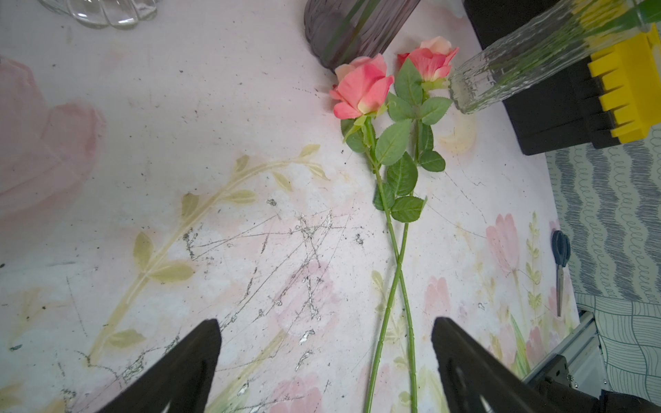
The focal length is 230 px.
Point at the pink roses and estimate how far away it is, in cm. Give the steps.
Pixel: (361, 89)
Edges: (333, 97), (392, 76)
Span in pixels = √((392 − 333)² + (97 − 76)²) = 63 px
Physical span ≈ 6.8 cm
Depth = focal length × physical span ÷ span in pixels = 230 × 6.8 ÷ 63 = 24.8 cm
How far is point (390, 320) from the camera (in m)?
0.28
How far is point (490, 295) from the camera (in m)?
0.38
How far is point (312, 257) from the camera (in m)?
0.24
